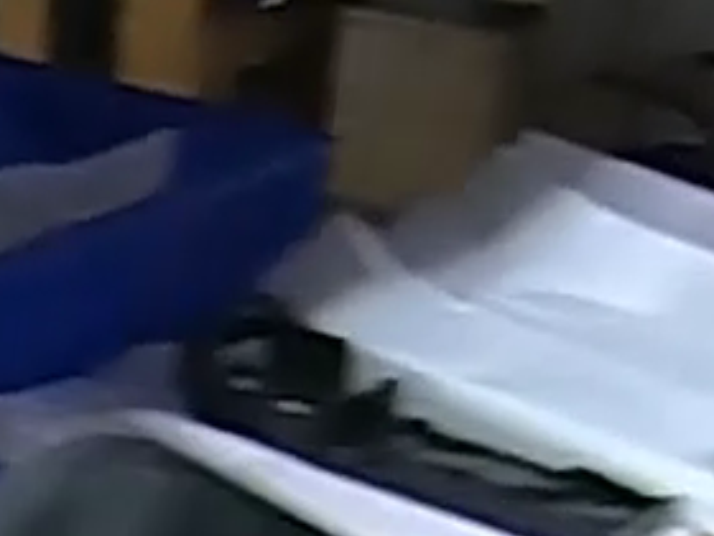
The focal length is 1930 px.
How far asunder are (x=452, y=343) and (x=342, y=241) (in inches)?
3.70

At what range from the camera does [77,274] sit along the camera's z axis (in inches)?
32.54

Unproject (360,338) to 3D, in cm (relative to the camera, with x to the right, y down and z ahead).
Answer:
(0.2, 3.3, 89.9)

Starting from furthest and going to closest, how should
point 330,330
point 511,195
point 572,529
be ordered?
point 511,195 > point 330,330 > point 572,529

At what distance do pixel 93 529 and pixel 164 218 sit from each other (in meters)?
0.565

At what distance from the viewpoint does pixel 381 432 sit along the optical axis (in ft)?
2.751

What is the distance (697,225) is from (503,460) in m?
0.268

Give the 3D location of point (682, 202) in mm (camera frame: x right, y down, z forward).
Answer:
(178, -35, 1071)

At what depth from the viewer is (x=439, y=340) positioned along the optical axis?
90.5cm

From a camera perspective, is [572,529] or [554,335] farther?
[554,335]

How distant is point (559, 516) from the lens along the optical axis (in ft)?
2.544

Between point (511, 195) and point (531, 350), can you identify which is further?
point (511, 195)

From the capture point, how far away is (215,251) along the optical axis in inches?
36.30

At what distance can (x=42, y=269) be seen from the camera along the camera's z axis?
814 mm

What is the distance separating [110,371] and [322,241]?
0.155 meters

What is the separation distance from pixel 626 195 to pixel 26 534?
2.441ft

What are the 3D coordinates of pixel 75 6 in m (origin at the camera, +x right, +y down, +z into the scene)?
(-0.277, -0.256, 1.909)

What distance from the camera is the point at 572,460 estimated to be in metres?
0.858

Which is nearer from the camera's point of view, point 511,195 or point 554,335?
point 554,335

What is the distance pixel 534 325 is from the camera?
3.042ft

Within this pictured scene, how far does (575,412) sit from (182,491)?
1.729 ft

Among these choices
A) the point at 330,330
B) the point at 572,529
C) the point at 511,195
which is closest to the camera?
the point at 572,529

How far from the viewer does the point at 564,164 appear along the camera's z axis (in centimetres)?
109.2
